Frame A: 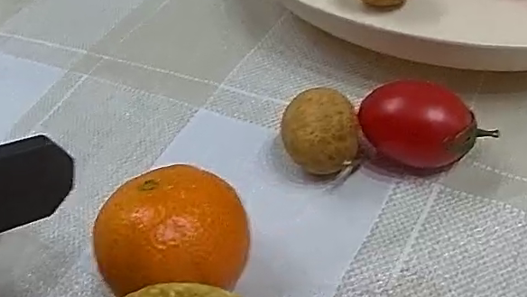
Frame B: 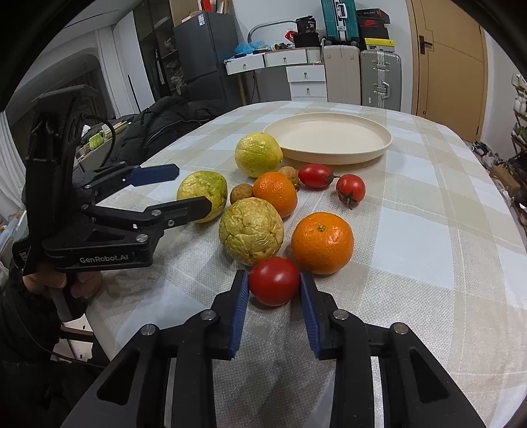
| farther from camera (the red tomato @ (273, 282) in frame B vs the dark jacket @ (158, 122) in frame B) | The dark jacket. |
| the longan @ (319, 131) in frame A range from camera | 16.2 centimeters. |
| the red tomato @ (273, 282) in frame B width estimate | 3.1 centimeters. |
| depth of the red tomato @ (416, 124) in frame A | 15.8 centimeters. |
